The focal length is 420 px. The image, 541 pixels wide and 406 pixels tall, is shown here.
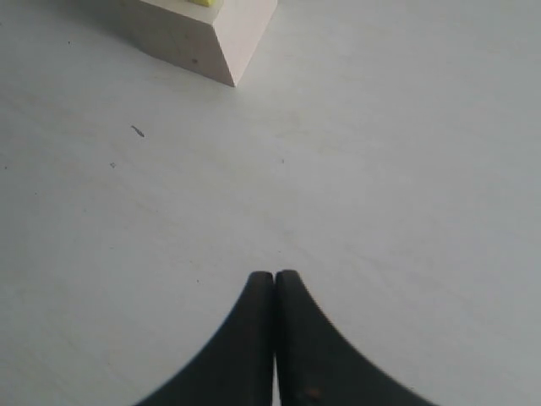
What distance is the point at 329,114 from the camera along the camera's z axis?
12.38 inches

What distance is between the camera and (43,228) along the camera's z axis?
0.317 meters

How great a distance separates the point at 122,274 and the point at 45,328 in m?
0.065

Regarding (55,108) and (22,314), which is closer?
(22,314)

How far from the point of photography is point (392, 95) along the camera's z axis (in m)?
0.313

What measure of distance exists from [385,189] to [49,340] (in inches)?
10.25

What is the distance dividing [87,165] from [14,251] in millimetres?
82

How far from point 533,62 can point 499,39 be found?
30mm

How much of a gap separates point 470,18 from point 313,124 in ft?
0.479

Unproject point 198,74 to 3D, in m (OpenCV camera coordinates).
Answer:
(-0.057, -0.090, 0.334)

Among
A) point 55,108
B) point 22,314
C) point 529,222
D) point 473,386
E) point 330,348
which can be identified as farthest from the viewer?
point 55,108

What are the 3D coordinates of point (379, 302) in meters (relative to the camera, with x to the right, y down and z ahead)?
(0.074, 0.077, 0.279)

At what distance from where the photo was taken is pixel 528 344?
0.264m

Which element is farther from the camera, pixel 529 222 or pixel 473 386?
pixel 529 222

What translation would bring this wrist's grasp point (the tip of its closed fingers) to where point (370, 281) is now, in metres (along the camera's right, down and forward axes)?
(0.067, 0.030, 0.163)

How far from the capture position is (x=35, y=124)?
339 mm

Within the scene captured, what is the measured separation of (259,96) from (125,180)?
12.1cm

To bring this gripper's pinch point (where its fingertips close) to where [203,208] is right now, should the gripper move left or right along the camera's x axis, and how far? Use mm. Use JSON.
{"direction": "left", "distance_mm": 50}

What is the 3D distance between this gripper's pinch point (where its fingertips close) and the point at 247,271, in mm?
176

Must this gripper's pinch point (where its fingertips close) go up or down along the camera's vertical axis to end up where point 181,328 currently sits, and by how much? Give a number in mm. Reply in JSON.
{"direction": "down", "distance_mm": 63}

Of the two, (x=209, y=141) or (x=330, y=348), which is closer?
(x=330, y=348)

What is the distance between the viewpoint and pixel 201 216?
30.6 cm

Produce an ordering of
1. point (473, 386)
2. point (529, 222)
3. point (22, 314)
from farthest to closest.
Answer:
point (22, 314) > point (529, 222) > point (473, 386)

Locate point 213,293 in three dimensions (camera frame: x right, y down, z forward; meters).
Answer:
(-0.039, 0.074, 0.292)

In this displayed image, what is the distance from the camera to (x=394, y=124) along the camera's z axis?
307mm

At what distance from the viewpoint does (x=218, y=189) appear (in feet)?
1.016

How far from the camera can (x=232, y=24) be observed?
0.277 metres
